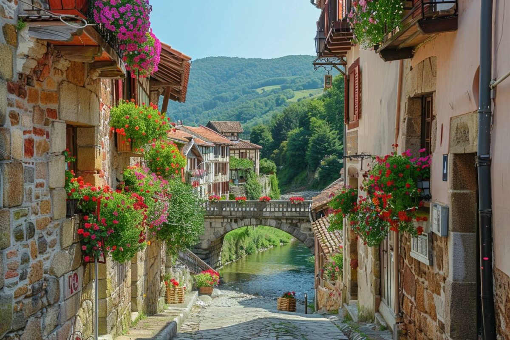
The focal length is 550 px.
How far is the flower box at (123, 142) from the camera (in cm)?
827.3
